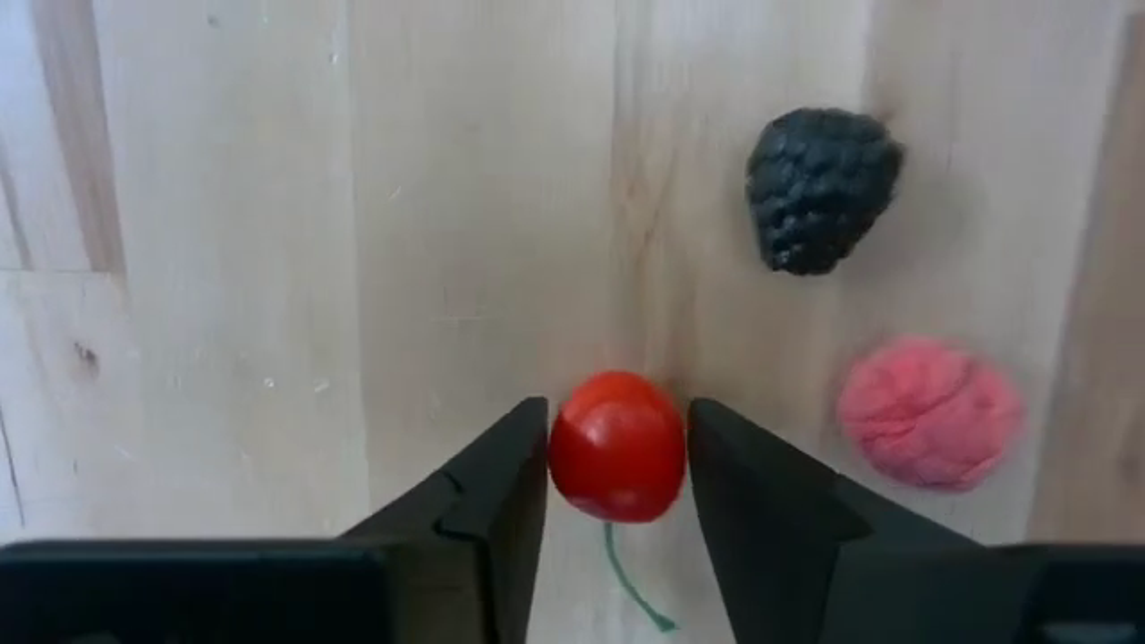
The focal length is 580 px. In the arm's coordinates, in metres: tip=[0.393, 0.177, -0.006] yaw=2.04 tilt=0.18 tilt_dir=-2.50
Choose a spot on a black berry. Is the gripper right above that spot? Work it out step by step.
Black berry: pixel (822, 186)
Where the gripper would land: (630, 428)
Error right in the picture ≈ 0.029 m
Error up in the picture ≈ 0.044 m
Picture right, in the arm's axes = (cos(yaw), sin(yaw)) = (cos(2.04), sin(2.04)) = (-0.452, 0.892)
Picture up, in the arm's axes = (-sin(yaw), cos(yaw)) = (-0.892, -0.452)
Move = error right × picture right + error up × picture up = 0.029 × (-0.452, 0.892) + 0.044 × (-0.892, -0.452) = (-0.052, 0.006) m
Goal = tip + move = (0.393, 0.177) + (-0.052, 0.006) = (0.341, 0.183) m
Distance to move = √((-0.052)² + 0.006²) = 0.052 m
Lined up (within 0.02 m)? 0.052 ≥ 0.02, so no
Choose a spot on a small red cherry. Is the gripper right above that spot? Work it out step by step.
Small red cherry: pixel (618, 449)
Where the gripper would land: (630, 428)
Error right in the picture ≈ -0.004 m
Error up in the picture ≈ 0.002 m
Picture right, in the arm's axes = (cos(yaw), sin(yaw)) = (cos(2.04), sin(2.04)) = (-0.452, 0.892)
Picture up, in the arm's axes = (-sin(yaw), cos(yaw)) = (-0.892, -0.452)
Move = error right × picture right + error up × picture up = -0.004 × (-0.452, 0.892) + 0.002 × (-0.892, -0.452) = (0.000, -0.004) m
Goal = tip + move = (0.393, 0.177) + (0.000, -0.004) = (0.393, 0.173) m
Distance to move = √(0.000² + (-0.004)²) = 0.004 m
Lined up (within 0.02 m)? 0.004 < 0.02, so yes
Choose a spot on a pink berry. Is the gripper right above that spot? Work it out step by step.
Pink berry: pixel (929, 412)
Where the gripper would land: (630, 428)
Error right in the picture ≈ 0.047 m
Error up in the picture ≈ 0.008 m
Picture right, in the arm's axes = (cos(yaw), sin(yaw)) = (cos(2.04), sin(2.04)) = (-0.452, 0.892)
Picture up, in the arm's axes = (-sin(yaw), cos(yaw)) = (-0.892, -0.452)
Move = error right × picture right + error up × picture up = 0.047 × (-0.452, 0.892) + 0.008 × (-0.892, -0.452) = (-0.028, 0.038) m
Goal = tip + move = (0.393, 0.177) + (-0.028, 0.038) = (0.365, 0.215) m
Distance to move = √((-0.028)² + 0.038²) = 0.047 m
Lined up (within 0.02 m)? 0.047 ≥ 0.02, so no
